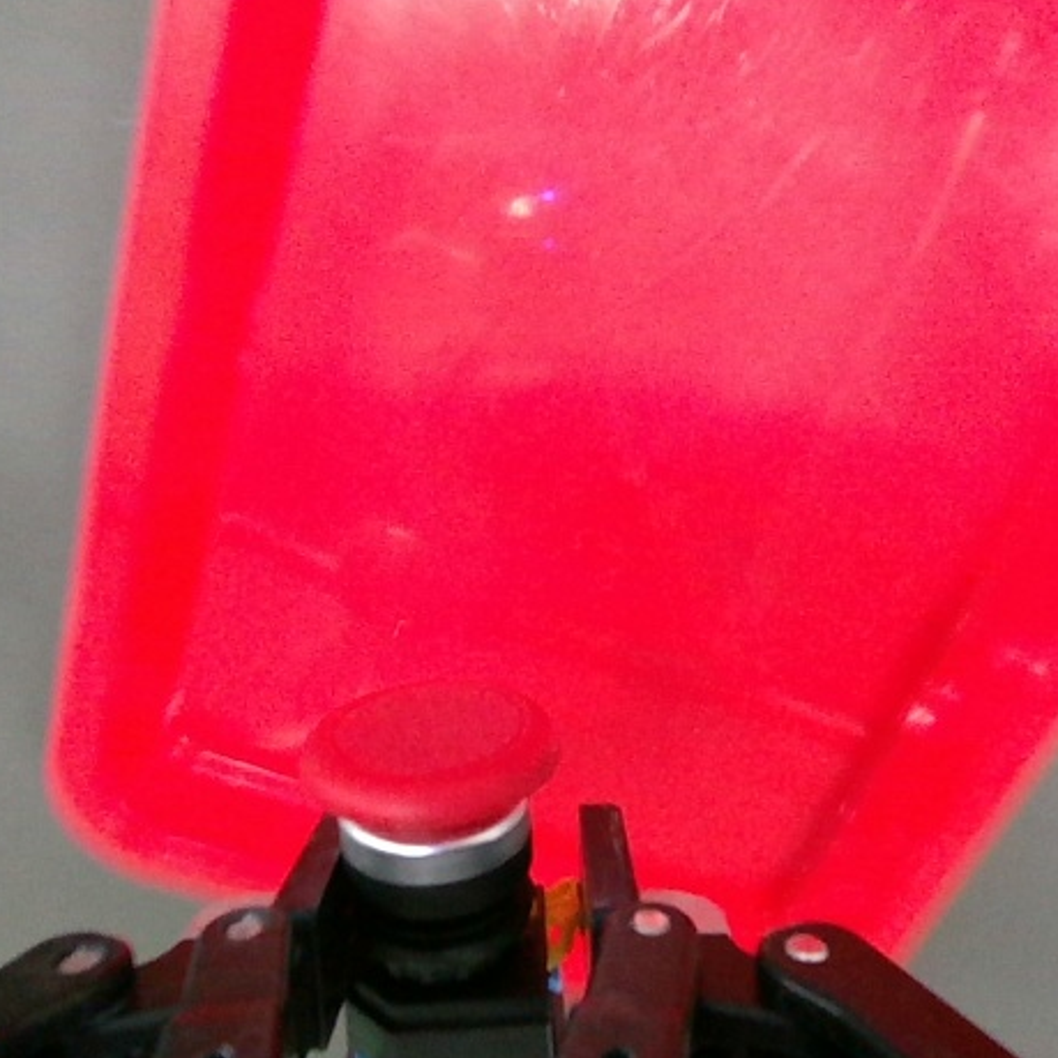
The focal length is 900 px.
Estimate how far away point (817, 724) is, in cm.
27.8
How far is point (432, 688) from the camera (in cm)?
14.5
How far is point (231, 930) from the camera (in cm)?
11.7
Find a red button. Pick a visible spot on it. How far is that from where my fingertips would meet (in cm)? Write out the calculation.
Where the fingertips would meet: pixel (474, 894), depth ≈ 16.4 cm
Red button: pixel (432, 768), depth ≈ 12.2 cm
Forward = object depth − fingertip depth = 12.2 − 16.4 = -4.2 cm
Right of the fingertips ≈ -0.3 cm
Down from the fingertips ≈ -3.3 cm
Straight-line distance = √(forward² + right² + down²) = √((-4.2)² + (-0.3)² + (-3.3)²) = 5.3 cm
